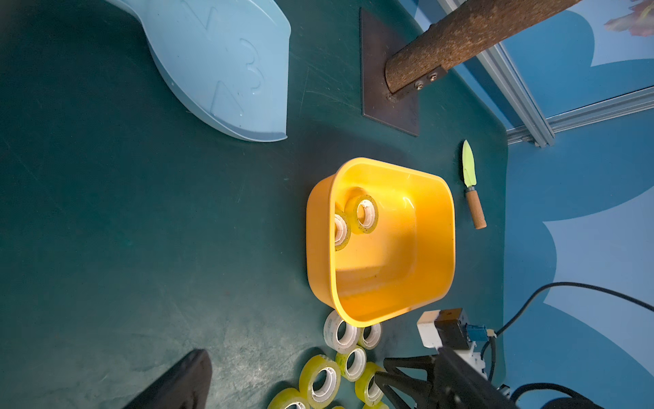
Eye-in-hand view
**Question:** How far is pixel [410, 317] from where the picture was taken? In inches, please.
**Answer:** 15.1 inches from the camera.

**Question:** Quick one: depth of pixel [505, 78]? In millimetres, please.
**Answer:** The depth is 465 millimetres.

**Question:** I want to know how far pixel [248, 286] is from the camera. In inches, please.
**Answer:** Roughly 8.9 inches from the viewpoint.

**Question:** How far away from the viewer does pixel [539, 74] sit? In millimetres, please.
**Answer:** Estimated at 511 millimetres.

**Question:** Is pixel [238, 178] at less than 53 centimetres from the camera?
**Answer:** yep

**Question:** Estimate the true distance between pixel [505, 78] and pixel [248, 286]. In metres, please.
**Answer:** Around 0.603 metres.

